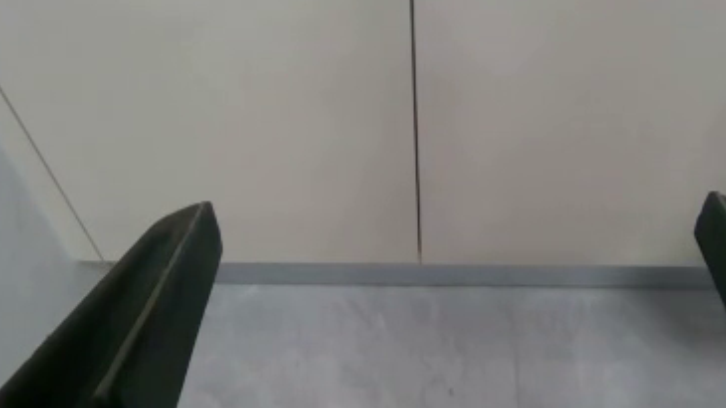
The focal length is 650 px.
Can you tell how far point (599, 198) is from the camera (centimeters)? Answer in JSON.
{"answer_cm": 68.4}
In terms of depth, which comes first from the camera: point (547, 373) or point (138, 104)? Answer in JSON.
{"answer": "point (138, 104)"}
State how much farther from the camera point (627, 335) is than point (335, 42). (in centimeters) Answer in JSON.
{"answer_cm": 21.9}
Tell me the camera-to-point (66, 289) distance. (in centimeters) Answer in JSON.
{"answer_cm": 78.5}
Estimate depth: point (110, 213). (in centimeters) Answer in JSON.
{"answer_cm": 74.4}
